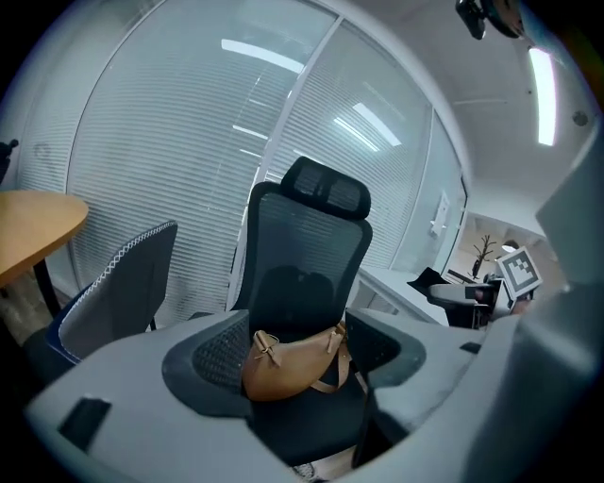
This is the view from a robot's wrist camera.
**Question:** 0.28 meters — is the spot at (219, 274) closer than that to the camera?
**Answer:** no

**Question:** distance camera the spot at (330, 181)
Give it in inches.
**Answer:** Its depth is about 21 inches.

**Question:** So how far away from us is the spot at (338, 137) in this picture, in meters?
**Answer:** Close to 0.59 meters.

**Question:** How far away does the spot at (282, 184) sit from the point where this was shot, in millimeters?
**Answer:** Roughly 457 millimeters from the viewpoint.

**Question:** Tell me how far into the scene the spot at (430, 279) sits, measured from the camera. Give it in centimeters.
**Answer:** About 75 centimeters from the camera.

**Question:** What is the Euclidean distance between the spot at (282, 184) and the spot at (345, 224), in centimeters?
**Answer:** ~30 centimeters

